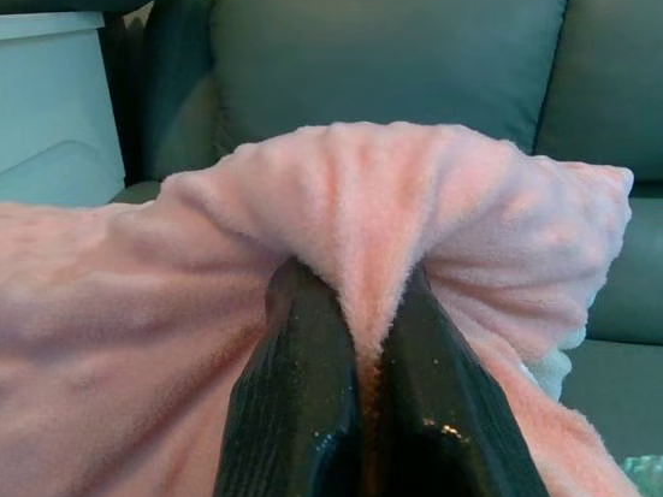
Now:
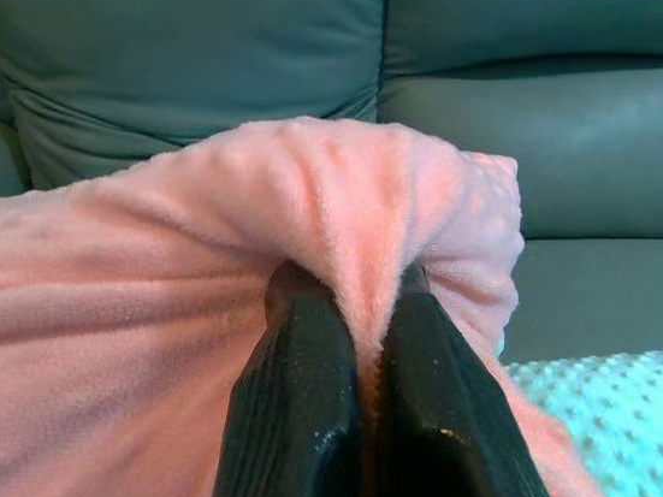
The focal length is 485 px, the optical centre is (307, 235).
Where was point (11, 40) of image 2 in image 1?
[238, 134]
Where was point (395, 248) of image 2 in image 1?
moved
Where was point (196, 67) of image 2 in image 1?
hidden
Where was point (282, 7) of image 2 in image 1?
hidden
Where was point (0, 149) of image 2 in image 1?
hidden
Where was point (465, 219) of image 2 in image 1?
moved
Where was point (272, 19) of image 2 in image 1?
hidden
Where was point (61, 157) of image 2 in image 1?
hidden
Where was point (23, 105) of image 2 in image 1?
hidden
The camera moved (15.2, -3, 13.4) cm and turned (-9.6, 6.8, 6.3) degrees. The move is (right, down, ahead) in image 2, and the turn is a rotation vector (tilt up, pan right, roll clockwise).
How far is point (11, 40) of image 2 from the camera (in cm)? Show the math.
Same point in image 1: (238, 134)
Lens distortion: small
Without the rotation = (238, 134) rotated by (9.6, -6.8, -6.3) degrees = (157, 54)
Shift in x = 157 - 11 = 146 px
Pixels from centre = 157 - 307 = -150 px
Depth = (focal length * move right - pixels from centre * move ahead) / shift = (485 * 15.2 - (-150) * 13.4) / 146 = (7372 - (-2010)) / 146 = 9382 / 146 = 64.3 cm
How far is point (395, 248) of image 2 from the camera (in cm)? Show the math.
Same point in image 1: it moved, so can't triangulate
Estimated depth ≈ 8.1 cm
